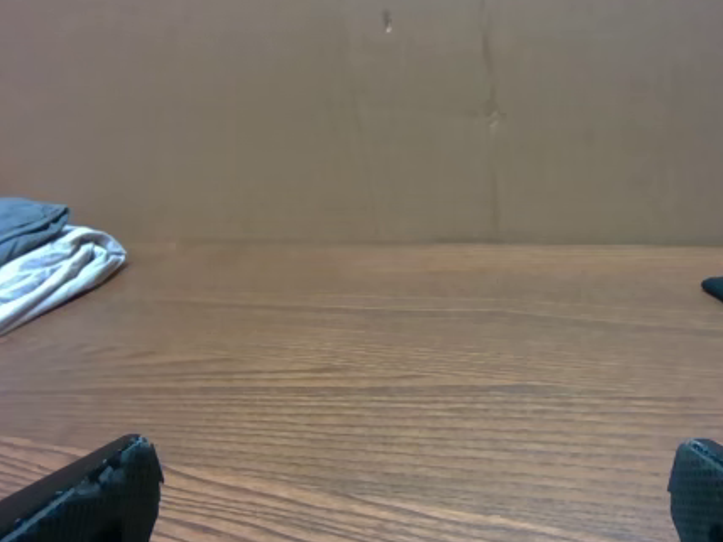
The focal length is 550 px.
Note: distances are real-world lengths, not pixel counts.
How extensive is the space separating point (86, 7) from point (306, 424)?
0.58 metres

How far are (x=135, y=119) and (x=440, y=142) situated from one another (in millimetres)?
397

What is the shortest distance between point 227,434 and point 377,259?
29.6 cm

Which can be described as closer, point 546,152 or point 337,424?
point 337,424

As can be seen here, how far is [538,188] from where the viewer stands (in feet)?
1.93

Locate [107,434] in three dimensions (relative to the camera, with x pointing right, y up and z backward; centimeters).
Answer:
(-18.7, -12.1, -42.4)

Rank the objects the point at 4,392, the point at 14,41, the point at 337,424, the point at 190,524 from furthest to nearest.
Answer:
the point at 14,41 → the point at 4,392 → the point at 337,424 → the point at 190,524

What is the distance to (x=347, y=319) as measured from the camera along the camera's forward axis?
0.52 metres

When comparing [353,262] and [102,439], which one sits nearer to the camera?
[102,439]

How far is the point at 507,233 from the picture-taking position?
24.61 inches

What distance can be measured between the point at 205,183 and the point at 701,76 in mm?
585

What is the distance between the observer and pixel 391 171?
637 mm

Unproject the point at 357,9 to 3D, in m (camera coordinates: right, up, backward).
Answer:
(-0.003, 0.271, -0.565)

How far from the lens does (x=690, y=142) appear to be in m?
0.52

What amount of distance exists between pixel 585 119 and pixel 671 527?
401 mm

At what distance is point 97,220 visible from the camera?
2.749 ft

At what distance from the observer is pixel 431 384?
0.41 m

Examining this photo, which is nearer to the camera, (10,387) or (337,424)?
(337,424)

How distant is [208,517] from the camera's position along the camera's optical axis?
33.5 cm

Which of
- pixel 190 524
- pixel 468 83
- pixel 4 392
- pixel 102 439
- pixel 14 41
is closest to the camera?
pixel 190 524

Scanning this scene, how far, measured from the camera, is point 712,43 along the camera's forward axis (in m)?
0.47

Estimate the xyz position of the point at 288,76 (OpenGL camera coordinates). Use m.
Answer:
(-0.081, 0.219, -0.625)

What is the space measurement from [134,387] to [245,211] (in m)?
0.32
